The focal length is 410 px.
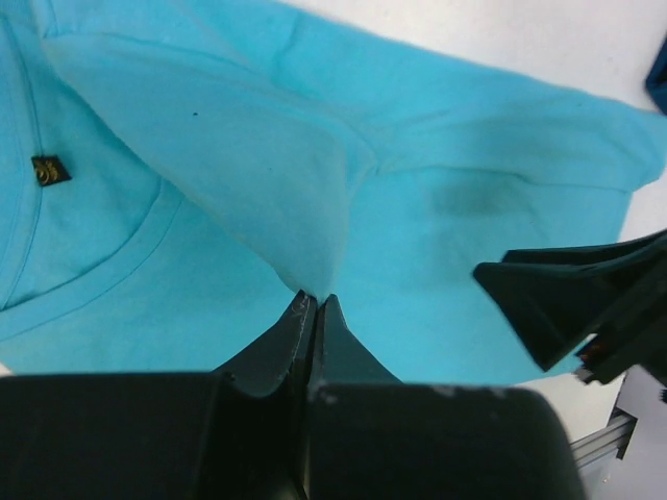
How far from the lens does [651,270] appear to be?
0.645 ft

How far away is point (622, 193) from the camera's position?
1.609ft

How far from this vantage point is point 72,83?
0.207 metres

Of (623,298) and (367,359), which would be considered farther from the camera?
(623,298)

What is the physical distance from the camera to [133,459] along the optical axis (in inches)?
1.15

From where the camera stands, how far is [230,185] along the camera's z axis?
0.808ft

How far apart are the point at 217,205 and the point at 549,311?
20.9 cm

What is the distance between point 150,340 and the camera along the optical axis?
0.906ft

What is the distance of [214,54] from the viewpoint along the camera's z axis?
238mm

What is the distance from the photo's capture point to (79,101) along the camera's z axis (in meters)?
0.215

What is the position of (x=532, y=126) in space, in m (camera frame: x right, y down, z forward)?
(0.188, -0.120, 0.381)

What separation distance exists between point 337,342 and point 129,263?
0.205 m

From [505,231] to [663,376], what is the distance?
0.218 meters

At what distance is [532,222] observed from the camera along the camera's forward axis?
428 millimetres

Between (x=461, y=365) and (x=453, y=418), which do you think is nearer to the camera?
(x=453, y=418)

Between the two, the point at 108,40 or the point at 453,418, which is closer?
the point at 453,418

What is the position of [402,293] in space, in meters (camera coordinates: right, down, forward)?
(0.065, 0.035, 0.372)

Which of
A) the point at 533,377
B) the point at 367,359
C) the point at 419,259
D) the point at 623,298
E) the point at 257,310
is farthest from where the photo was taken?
the point at 533,377

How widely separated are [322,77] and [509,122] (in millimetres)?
191

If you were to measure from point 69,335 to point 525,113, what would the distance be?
1.324ft

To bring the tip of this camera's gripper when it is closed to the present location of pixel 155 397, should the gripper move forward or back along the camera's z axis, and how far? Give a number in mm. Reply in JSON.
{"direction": "back", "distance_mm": 117}

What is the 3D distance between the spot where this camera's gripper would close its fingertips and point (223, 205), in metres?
0.122

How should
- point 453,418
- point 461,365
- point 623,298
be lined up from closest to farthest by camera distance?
point 453,418
point 623,298
point 461,365

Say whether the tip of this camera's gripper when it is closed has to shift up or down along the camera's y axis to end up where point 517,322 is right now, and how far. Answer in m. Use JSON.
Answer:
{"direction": "down", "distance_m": 0.026}

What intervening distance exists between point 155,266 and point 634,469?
2.956 ft

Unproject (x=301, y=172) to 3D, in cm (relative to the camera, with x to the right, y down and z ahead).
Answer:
(-2.0, -5.5, 27.2)

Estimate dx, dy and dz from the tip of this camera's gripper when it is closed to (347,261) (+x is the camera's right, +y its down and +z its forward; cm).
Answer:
(1.8, -1.1, 18.3)
